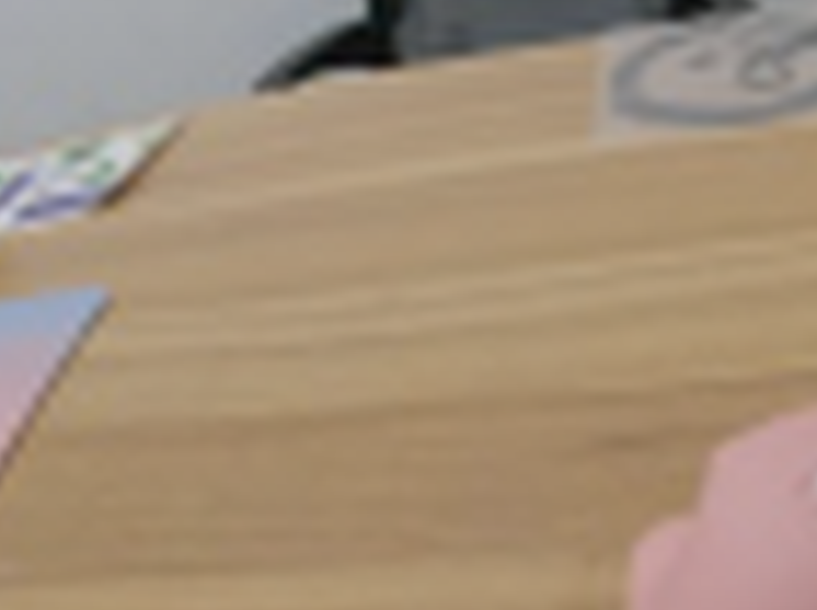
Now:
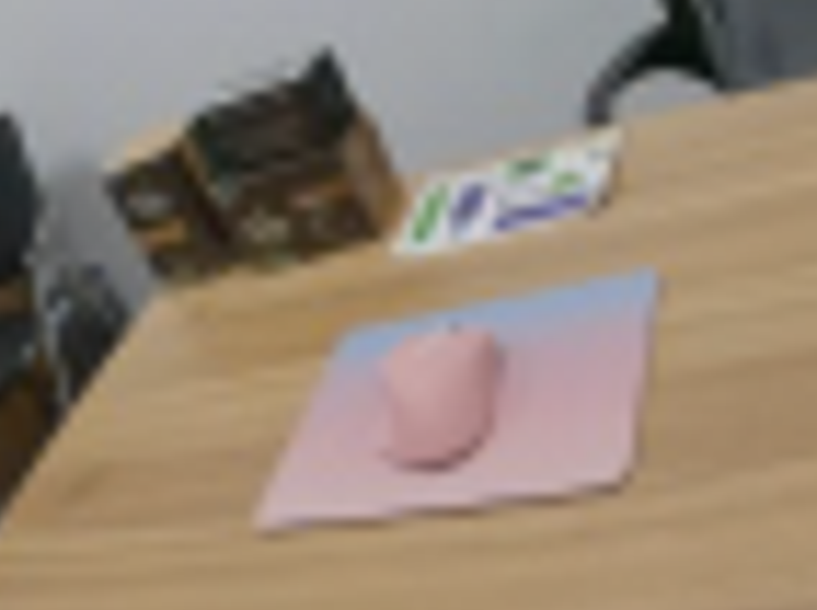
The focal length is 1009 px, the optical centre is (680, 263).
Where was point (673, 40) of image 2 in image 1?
[366, 33]
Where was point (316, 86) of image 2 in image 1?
out of view
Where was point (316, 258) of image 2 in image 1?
out of view
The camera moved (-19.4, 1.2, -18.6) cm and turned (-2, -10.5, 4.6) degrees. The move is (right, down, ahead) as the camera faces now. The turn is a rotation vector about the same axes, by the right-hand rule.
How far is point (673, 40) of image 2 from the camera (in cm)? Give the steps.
In image 1: (366, 33)
Lens distortion: too large to triangulate
Depth by eye ≈ 156.2 cm
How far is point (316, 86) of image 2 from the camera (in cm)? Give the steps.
In image 1: out of view, so can't triangulate
Depth by eye ≈ 84.0 cm
